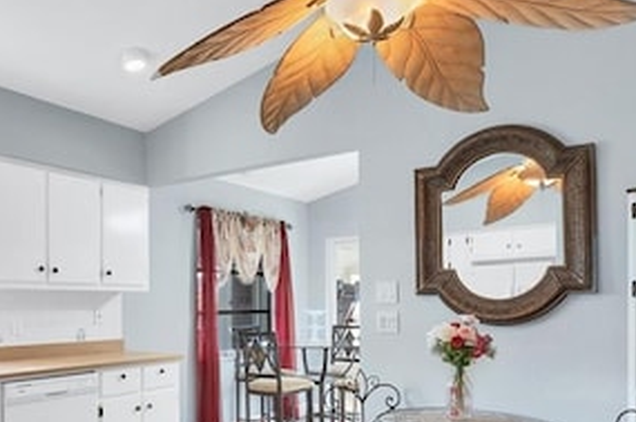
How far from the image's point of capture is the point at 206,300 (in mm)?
5343

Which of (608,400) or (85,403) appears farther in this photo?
(85,403)

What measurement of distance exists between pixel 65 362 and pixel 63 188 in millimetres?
1147

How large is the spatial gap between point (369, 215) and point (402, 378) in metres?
0.95

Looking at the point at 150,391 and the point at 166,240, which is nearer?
the point at 150,391

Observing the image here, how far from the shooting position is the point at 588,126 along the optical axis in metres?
3.03

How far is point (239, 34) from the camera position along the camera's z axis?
64.8 inches

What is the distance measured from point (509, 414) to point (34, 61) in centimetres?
328

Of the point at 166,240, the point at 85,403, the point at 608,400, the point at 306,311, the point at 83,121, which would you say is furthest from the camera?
the point at 306,311

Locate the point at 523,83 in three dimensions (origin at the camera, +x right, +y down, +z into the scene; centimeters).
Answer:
(96, -58, 320)

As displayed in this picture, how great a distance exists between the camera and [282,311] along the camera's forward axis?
649cm

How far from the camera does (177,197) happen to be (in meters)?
5.31

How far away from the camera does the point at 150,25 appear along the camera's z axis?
11.1ft

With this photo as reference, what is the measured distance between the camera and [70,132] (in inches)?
161

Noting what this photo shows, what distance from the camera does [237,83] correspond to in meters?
4.27

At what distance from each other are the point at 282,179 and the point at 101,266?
8.89 feet

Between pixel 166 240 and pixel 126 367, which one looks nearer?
pixel 126 367

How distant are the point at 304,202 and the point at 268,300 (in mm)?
1414

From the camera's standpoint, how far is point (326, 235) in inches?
285

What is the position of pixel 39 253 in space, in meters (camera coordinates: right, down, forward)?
(-1.79, 0.27, 3.54)

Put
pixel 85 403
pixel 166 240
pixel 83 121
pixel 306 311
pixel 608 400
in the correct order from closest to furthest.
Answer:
pixel 608 400
pixel 85 403
pixel 83 121
pixel 166 240
pixel 306 311

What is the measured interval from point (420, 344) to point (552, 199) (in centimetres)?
97

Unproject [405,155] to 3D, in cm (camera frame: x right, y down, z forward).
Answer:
(45, -28, 347)
